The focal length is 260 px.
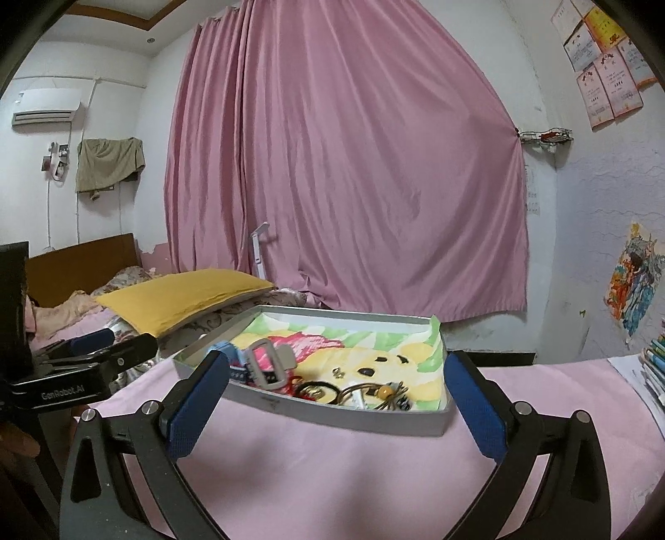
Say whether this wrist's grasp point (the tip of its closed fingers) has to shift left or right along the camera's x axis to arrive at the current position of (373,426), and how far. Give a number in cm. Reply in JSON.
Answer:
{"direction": "right", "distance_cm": 3.7}

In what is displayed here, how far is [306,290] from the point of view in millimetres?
1465

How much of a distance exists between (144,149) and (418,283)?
9.072 feet

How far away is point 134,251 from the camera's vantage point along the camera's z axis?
201.7cm

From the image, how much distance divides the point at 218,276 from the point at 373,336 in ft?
2.231

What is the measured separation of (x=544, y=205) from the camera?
99.0 centimetres

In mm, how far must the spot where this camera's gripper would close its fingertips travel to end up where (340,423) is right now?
145

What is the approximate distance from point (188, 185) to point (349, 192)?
4.049ft

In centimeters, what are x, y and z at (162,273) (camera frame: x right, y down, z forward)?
(-162.7, -6.3, 202.2)

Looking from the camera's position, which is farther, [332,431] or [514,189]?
[514,189]

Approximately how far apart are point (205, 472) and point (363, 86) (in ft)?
5.168

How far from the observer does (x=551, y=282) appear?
1.056 meters

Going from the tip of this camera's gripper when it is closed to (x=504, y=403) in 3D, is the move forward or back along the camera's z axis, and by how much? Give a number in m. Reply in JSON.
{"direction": "back", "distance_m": 0.066}

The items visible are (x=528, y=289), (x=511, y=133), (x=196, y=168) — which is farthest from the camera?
(x=196, y=168)

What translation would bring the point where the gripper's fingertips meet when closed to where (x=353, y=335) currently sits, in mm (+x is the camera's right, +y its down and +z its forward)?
(32, 60, 312)

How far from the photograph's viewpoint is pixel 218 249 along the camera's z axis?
5.402 ft

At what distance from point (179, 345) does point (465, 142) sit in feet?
4.775

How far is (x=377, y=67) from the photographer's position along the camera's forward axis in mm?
1037

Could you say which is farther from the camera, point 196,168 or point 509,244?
point 196,168

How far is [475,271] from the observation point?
46.38 inches

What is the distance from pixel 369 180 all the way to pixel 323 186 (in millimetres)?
263

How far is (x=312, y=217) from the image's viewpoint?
55.42 inches

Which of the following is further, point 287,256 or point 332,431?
point 287,256

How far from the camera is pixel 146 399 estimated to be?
24.3cm

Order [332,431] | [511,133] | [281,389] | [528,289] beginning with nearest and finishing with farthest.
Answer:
[332,431], [281,389], [511,133], [528,289]

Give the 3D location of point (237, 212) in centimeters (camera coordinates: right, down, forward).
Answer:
(-62.2, -43.4, 151.4)

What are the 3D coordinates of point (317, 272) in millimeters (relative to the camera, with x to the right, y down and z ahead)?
(-100, -44, 1499)
